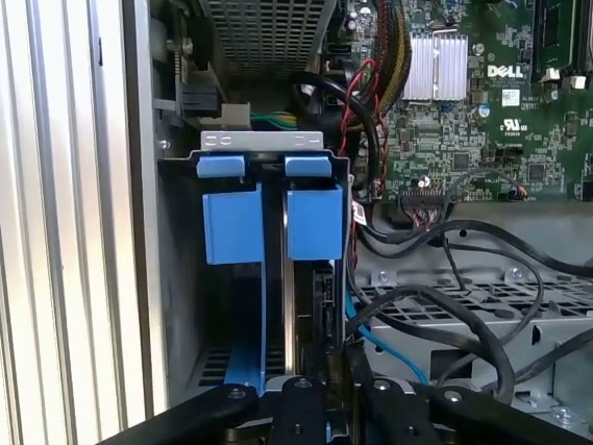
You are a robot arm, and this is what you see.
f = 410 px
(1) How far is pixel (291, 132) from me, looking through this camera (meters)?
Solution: 0.151 meters
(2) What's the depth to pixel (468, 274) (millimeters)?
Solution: 316 millimeters
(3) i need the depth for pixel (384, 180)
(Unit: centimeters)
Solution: 28.9 centimeters
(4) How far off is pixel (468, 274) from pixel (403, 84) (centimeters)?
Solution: 16.2 centimeters
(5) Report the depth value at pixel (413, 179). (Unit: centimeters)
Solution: 29.3 centimeters
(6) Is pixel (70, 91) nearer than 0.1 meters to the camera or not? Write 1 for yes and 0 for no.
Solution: 0
